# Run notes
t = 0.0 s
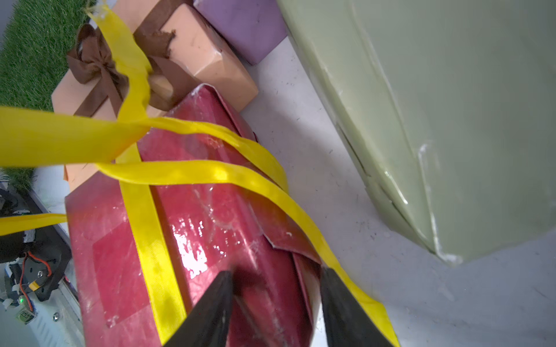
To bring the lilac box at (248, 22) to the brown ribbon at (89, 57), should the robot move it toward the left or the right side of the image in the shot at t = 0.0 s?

left

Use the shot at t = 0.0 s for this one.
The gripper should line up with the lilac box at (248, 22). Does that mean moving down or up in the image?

up

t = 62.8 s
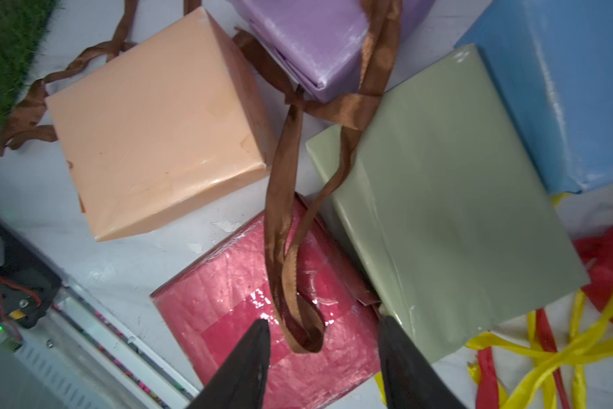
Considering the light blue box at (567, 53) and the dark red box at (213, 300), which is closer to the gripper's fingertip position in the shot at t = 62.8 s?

dark red box

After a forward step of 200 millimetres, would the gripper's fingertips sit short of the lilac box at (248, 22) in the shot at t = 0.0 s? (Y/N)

N

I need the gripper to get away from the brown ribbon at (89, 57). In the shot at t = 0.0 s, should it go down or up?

down

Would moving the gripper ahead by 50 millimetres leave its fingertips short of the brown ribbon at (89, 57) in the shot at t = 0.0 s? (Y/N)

Y

